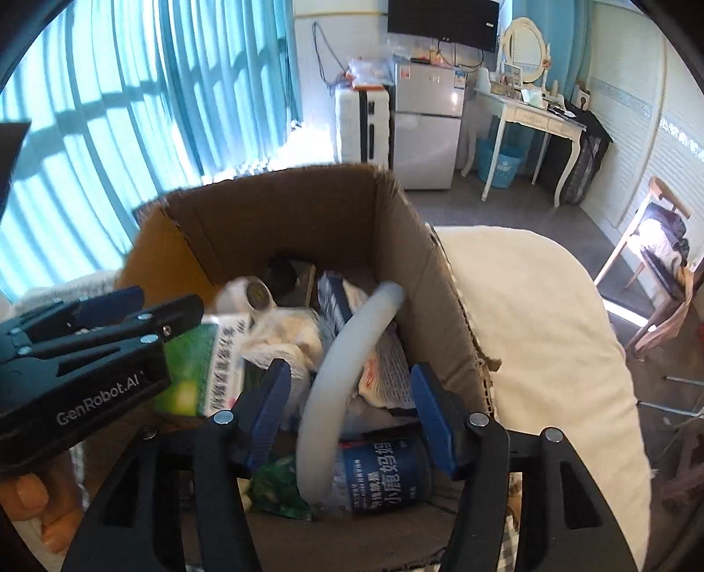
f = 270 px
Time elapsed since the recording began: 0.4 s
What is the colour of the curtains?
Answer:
Light blue or turquoise.
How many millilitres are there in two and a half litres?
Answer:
There are 2,500 millilitres in two and a half litres.
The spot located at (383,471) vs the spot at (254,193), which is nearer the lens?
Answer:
The spot located at (383,471).
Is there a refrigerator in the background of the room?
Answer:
Yes, a refrigerator stands against the far wall.
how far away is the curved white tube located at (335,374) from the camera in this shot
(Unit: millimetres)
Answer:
Approximately 137mm.
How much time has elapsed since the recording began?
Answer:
0.4 seconds.
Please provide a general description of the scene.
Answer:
An open cardboard box filled with assorted packaged items is seen between the jaws of a black and blue gripper, with a pale, curved object in front. Behind it is a room containing curtains, a small refrigerator, a wall-mounted screen and a dressing table with a mirror. A cream-coloured padded surface and a wooden chair are visible on the right.
